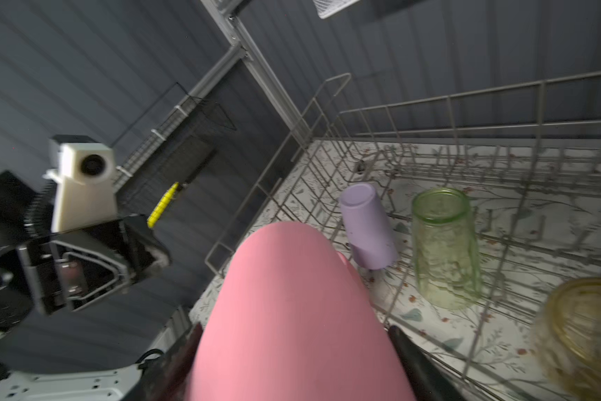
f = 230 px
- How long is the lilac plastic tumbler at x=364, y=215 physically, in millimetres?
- 140 mm
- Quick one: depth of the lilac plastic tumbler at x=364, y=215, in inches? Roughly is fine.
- 14 in
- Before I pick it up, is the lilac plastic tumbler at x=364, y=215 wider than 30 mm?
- Yes
